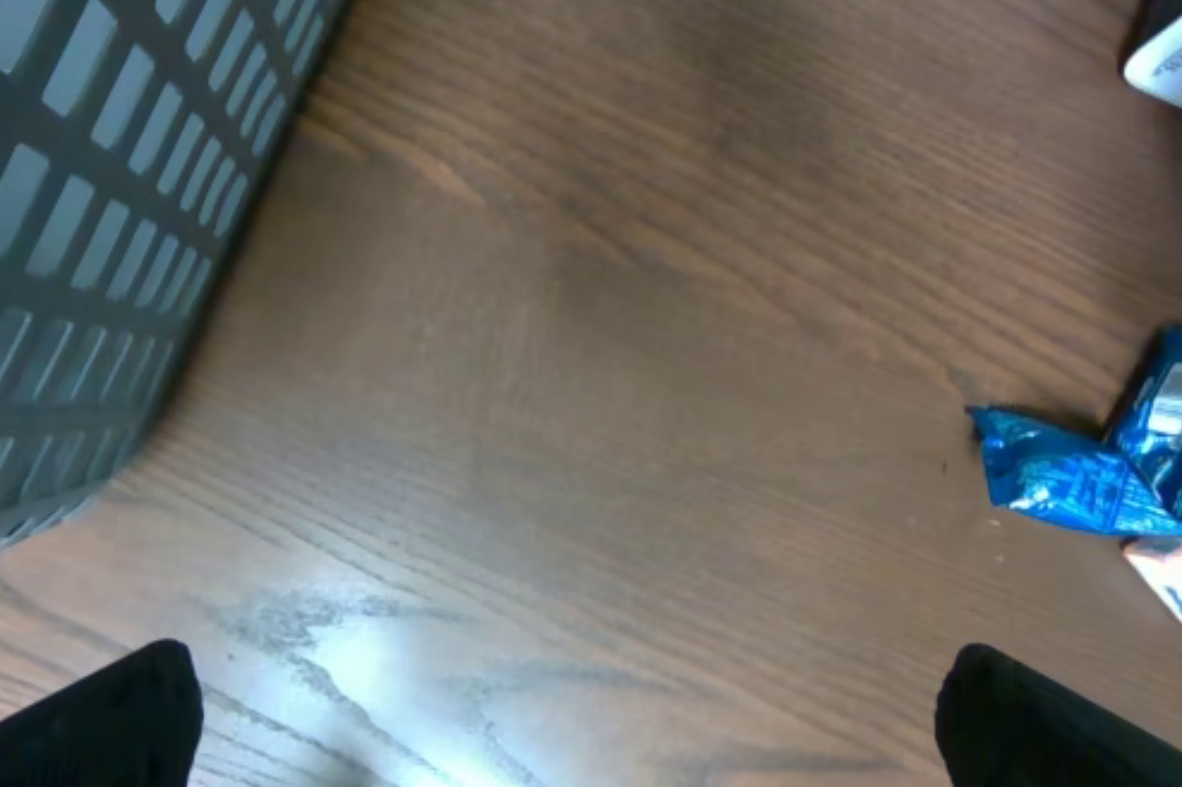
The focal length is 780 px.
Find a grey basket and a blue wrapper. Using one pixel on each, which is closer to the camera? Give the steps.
Grey basket: pixel (39, 118), depth ~ 17.6 cm
Blue wrapper: pixel (1063, 478), depth ~ 35.2 cm
Compare the depths: 17.6 < 35.2
Closer: grey basket
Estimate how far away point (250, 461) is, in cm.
35.4
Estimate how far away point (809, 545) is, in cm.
37.8
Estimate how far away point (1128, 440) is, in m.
0.371
